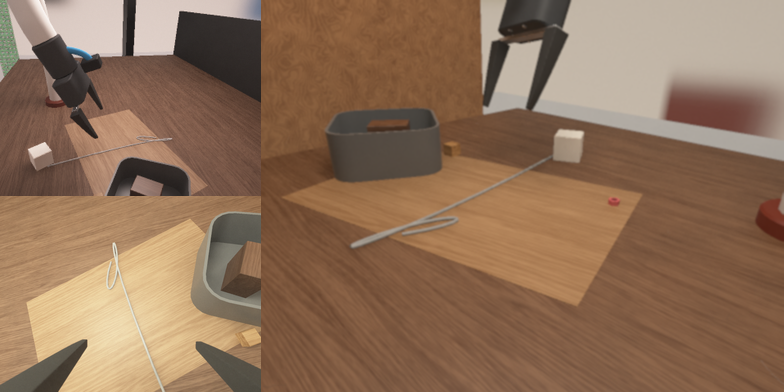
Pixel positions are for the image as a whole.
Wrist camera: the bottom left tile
(1) Does the cube at (249, 337) lie beyond 9 cm of the camera? Return JSON.
Solution: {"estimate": true}
(2) how far is it the block at (244, 271) to the cube at (249, 337)
(Unit: cm) Return JSON.
Solution: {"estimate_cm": 9.5}
(3) Estimate how far from the lens the bin at (219, 255) is. (Unit: cm) Return JSON.
Solution: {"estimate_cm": 27.8}
(4) Quick check: how far is pixel (134, 315) from the bin at (219, 255), in cm? Return JSON.
Solution: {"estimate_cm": 20.2}
(5) Give me the depth of pixel (141, 385). (Unit: cm) Return JSON.
Solution: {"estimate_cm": 22.1}
